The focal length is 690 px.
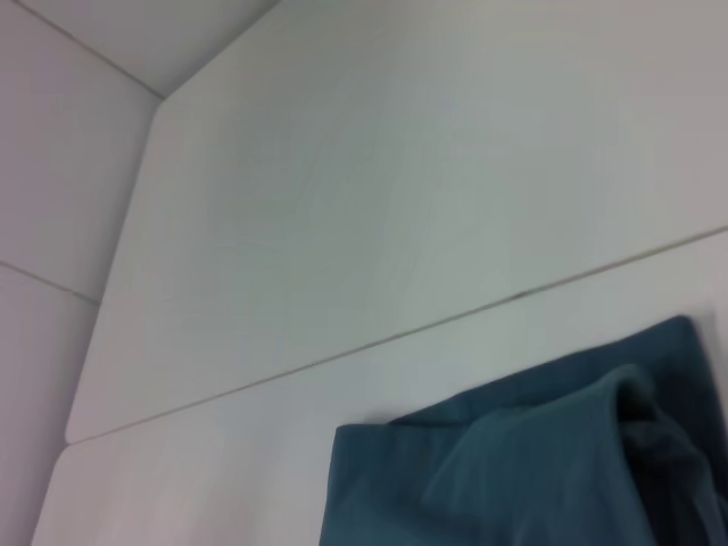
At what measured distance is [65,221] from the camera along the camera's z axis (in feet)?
3.390

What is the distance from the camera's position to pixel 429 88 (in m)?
0.638

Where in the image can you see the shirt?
(522, 466)

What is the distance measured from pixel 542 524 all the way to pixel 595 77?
0.307 meters

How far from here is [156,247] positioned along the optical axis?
37.24 inches

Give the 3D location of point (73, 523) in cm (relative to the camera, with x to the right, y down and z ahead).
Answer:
(-33.5, 28.0, 78.4)

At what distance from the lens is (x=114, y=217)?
109.3 centimetres

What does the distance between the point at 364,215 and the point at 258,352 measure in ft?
0.547

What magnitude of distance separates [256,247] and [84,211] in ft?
1.474

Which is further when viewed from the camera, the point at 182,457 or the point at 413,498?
the point at 182,457

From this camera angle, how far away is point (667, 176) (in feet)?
1.374

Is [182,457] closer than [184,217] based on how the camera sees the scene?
Yes

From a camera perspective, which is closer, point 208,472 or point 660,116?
point 660,116

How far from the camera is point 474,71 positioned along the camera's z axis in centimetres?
59.9

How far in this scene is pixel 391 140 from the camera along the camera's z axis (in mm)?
646

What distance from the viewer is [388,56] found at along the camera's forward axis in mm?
714

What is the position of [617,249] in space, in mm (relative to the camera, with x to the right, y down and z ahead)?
(151, -16, 423)

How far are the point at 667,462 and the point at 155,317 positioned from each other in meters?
0.659
